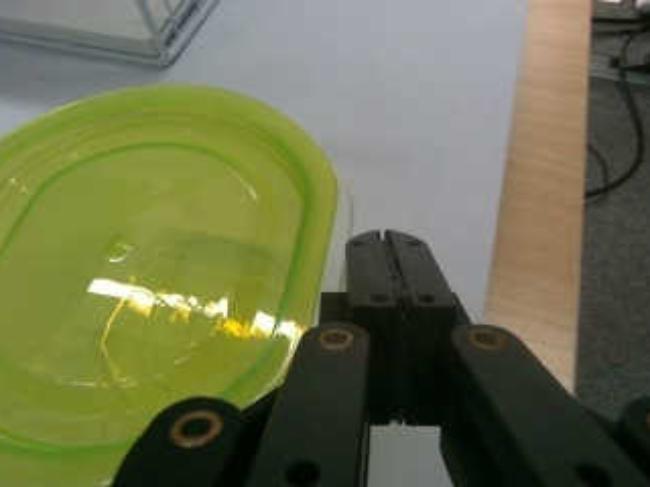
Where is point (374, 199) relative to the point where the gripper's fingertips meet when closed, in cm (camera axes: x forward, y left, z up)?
(7.1, -0.7, 2.5)

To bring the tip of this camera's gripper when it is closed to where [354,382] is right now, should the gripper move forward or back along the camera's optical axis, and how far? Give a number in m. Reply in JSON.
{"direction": "back", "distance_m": 0.051}

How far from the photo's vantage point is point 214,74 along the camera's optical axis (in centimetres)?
22.5

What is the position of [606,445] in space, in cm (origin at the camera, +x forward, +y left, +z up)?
(4.9, -3.2, -2.3)

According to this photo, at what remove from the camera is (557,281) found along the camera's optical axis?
0.176 metres

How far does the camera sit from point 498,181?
18.3 centimetres

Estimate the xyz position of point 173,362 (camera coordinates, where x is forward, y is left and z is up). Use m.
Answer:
(0.131, 0.044, -0.035)

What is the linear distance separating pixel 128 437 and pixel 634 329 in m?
0.862

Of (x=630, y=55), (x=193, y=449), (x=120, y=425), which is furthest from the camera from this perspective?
(x=630, y=55)

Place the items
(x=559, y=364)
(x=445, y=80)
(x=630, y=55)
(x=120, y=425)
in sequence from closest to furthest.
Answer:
1. (x=120, y=425)
2. (x=559, y=364)
3. (x=445, y=80)
4. (x=630, y=55)

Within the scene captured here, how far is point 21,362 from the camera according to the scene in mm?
138

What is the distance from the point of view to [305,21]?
0.794ft

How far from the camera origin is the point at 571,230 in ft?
0.611

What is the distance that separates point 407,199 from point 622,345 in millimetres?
747

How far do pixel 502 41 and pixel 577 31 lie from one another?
6.1 cm

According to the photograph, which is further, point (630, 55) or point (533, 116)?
point (630, 55)

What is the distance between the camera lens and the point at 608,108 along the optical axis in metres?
0.976

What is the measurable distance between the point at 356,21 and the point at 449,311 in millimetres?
211

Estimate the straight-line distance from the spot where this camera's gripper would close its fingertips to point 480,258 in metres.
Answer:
0.071

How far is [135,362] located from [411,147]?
138mm

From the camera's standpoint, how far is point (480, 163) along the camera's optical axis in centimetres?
18.8

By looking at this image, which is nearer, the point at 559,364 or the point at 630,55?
the point at 559,364

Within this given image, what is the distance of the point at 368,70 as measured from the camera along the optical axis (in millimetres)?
221

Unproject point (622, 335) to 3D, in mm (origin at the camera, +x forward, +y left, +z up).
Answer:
(734, -513, -159)

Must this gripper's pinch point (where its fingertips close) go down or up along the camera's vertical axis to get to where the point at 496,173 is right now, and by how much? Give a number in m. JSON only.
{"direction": "up", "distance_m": 0.036}
